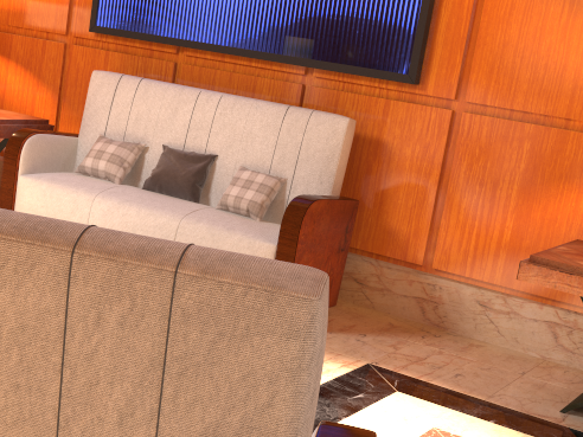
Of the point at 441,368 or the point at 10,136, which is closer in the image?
the point at 441,368

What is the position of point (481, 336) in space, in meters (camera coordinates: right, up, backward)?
(0.89, -0.56, -5.06)

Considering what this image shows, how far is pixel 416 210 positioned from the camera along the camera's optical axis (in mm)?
5122

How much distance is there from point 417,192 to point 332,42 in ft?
2.78

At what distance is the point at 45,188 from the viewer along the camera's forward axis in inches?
208

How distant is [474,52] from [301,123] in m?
0.85

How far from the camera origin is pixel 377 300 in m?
5.31

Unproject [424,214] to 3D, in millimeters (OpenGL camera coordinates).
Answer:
(631, 15, -5106)

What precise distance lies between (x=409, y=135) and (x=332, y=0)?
765mm

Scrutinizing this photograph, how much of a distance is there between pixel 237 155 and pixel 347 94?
62 cm

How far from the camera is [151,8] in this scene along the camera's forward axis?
5719mm

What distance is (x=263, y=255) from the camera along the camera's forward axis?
15.4ft

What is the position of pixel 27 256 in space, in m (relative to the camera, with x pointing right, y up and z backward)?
(-0.36, -0.05, -1.40)

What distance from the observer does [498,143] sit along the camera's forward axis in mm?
4912

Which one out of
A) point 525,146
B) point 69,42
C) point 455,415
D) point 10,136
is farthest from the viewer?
point 69,42

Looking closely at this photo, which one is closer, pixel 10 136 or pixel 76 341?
pixel 76 341

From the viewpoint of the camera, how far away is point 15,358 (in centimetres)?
145

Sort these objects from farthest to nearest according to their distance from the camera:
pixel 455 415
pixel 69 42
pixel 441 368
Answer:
1. pixel 69 42
2. pixel 441 368
3. pixel 455 415

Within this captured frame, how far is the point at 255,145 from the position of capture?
17.0 feet

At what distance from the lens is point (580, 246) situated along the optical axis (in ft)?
14.4

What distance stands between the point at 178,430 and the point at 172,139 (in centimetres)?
405

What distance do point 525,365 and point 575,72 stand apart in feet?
4.27

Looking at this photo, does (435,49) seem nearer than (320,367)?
No
